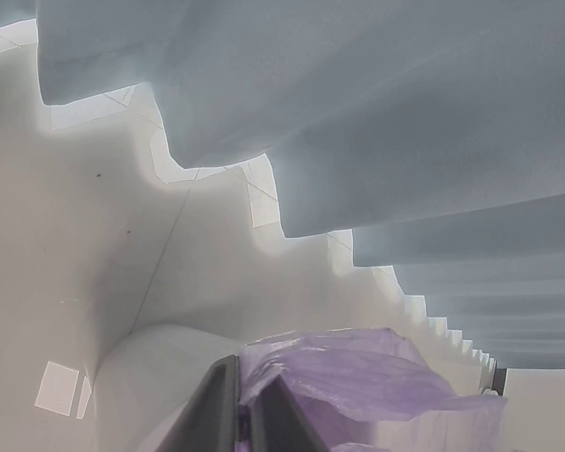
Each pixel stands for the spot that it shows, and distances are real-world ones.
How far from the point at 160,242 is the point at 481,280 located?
1.996ft

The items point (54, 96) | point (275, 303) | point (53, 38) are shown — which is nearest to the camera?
point (53, 38)

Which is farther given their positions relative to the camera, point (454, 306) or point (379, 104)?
point (454, 306)

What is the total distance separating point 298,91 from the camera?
199mm

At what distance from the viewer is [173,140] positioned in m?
0.304

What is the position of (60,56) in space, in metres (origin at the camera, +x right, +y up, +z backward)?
(-0.207, 0.165, -0.182)

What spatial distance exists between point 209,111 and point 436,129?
0.739 ft

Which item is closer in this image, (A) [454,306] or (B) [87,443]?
(B) [87,443]

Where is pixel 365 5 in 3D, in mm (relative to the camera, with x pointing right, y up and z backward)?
(51, 120, -126)

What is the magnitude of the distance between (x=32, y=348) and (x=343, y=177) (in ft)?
1.394

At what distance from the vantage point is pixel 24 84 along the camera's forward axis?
236 mm

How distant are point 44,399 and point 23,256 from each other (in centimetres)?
17.0

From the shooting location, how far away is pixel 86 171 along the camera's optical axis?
11.31 inches

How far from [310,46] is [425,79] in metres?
0.153

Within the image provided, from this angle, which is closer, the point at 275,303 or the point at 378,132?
the point at 378,132

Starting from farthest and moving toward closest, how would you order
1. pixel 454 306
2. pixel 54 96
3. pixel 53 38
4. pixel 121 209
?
pixel 454 306, pixel 121 209, pixel 54 96, pixel 53 38

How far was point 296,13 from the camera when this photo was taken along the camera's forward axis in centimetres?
15.3

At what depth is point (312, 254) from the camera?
528 millimetres

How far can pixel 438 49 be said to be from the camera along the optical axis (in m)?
0.202

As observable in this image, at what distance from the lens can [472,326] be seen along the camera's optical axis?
0.772 metres

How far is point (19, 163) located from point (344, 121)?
0.399m

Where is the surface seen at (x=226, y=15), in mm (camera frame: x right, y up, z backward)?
(-41, 175, -190)

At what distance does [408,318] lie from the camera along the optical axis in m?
0.734
